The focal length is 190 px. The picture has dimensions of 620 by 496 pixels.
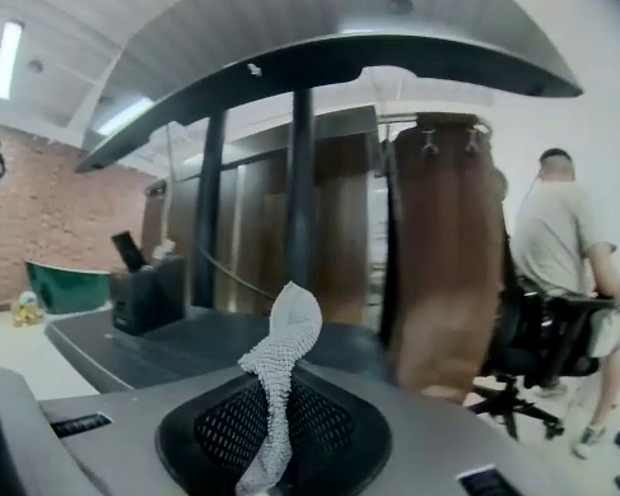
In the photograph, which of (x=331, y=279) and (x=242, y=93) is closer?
(x=242, y=93)

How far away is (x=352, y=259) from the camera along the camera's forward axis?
416mm

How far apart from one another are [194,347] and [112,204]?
13.943 feet

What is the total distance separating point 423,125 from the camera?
41.8 centimetres

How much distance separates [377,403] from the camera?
62 mm

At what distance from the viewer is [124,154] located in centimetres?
35.0

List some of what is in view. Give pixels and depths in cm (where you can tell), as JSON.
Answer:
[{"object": "cloth", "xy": [279, 371]}, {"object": "shelf", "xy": [167, 342], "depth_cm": 17.4}]

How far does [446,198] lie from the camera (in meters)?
0.407

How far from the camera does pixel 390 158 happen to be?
43.0 cm

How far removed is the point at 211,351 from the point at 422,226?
1.535ft

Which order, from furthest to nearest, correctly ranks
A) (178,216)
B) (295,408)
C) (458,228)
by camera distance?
1. (178,216)
2. (458,228)
3. (295,408)

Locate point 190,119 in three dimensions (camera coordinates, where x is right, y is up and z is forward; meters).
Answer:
(-0.239, 0.275, 0.313)

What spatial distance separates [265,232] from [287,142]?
258 millimetres

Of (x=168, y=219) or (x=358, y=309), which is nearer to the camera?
(x=358, y=309)

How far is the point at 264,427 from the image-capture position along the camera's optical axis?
0.254ft

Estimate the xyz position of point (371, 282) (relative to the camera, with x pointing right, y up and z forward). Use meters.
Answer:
(0.132, -0.072, 0.404)

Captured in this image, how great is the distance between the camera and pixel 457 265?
39.6 centimetres

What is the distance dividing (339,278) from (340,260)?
0.128ft
